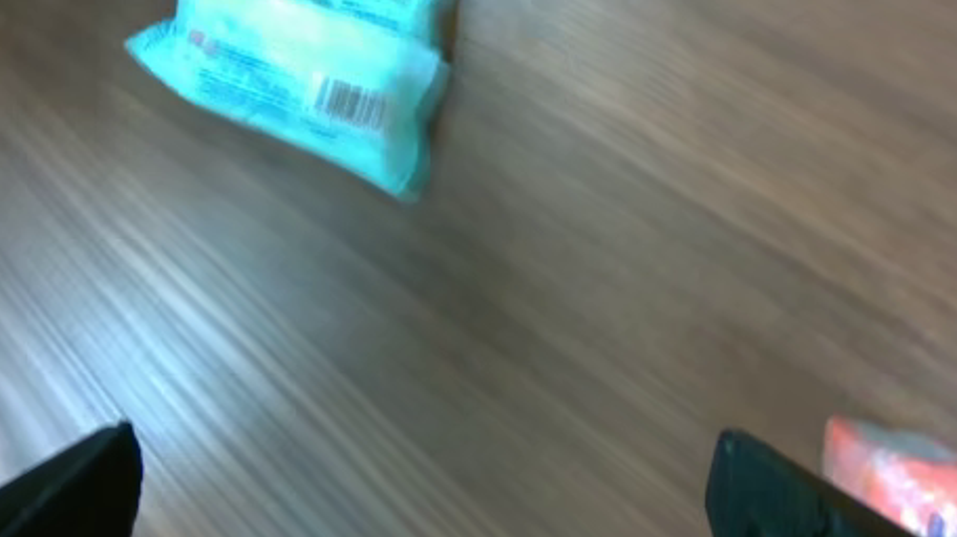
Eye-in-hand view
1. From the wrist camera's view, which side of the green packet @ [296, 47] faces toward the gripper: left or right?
right
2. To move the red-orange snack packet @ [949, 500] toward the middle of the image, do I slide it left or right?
left
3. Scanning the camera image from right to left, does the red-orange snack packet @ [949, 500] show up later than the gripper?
no
